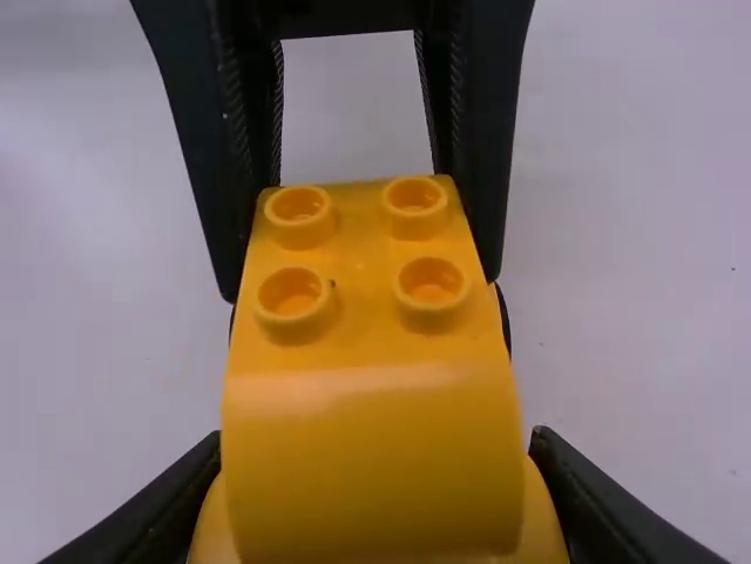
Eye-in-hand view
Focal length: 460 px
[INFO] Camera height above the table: 4.3 inches
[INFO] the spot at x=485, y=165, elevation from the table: 2.6 inches
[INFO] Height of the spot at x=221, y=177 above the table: 2.7 inches
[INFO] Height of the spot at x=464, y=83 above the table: 3.0 inches
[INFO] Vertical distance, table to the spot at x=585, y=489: 1.6 inches
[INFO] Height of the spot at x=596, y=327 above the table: 0.0 inches
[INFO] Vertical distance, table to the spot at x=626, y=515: 1.7 inches
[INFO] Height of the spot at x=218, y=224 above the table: 2.4 inches
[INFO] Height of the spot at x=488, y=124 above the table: 2.8 inches
